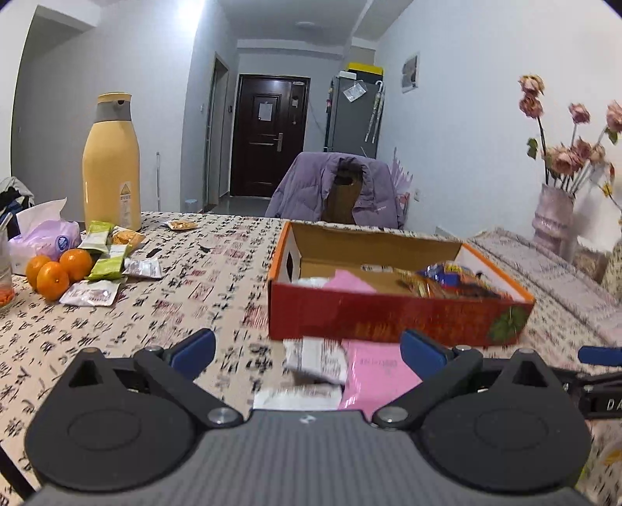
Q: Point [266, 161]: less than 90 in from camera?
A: no
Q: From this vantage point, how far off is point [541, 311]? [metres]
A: 0.402
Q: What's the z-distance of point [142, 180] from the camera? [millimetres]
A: 2480
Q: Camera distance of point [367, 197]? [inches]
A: 49.9
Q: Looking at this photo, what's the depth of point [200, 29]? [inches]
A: 81.6
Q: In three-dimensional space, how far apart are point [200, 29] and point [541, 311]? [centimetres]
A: 328.3
